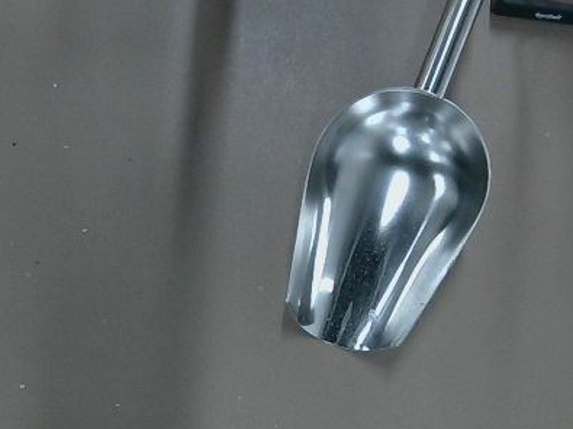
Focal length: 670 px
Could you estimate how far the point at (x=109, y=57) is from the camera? ~41.3 centimetres.
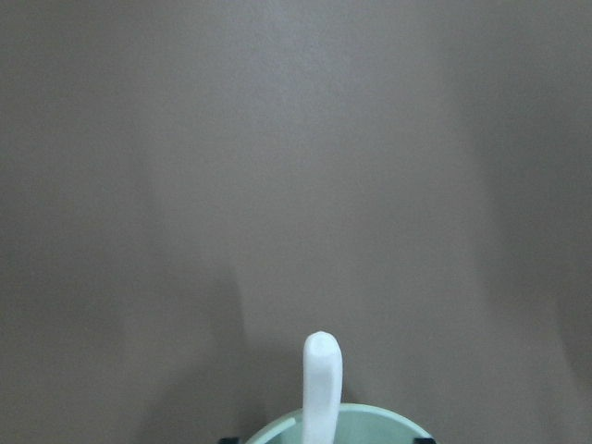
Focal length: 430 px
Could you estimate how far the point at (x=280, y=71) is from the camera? ~27.6 centimetres.
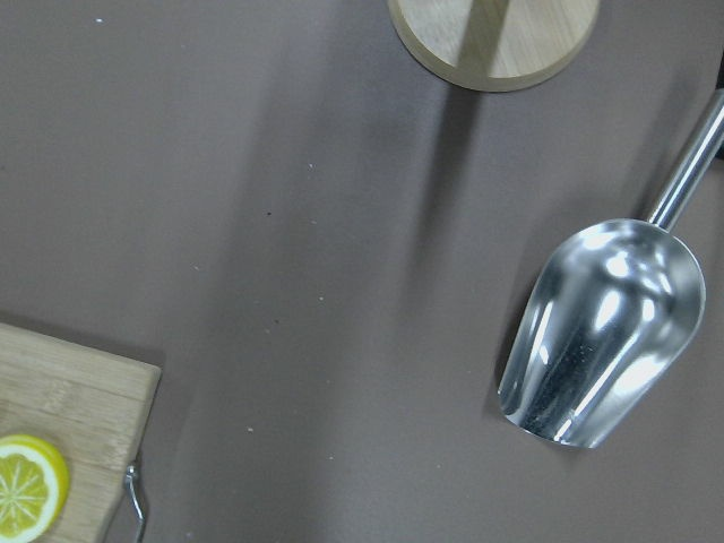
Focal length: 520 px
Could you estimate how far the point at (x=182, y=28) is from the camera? ~36.8 centimetres.
